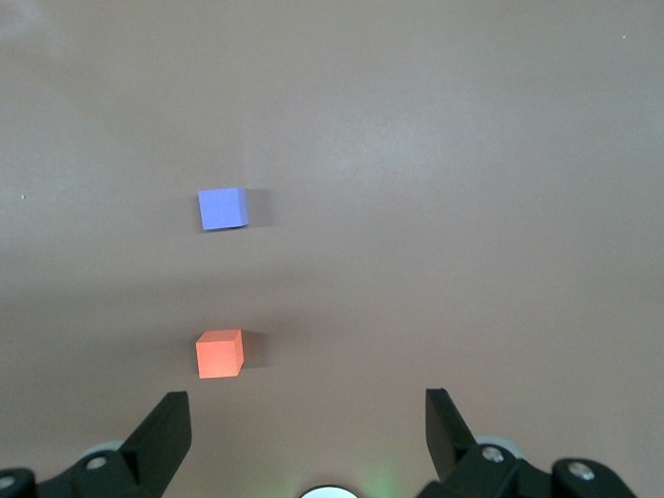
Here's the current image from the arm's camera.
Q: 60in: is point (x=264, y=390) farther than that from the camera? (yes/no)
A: No
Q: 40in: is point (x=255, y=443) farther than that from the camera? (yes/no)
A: No
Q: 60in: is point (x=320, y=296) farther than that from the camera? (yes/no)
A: No
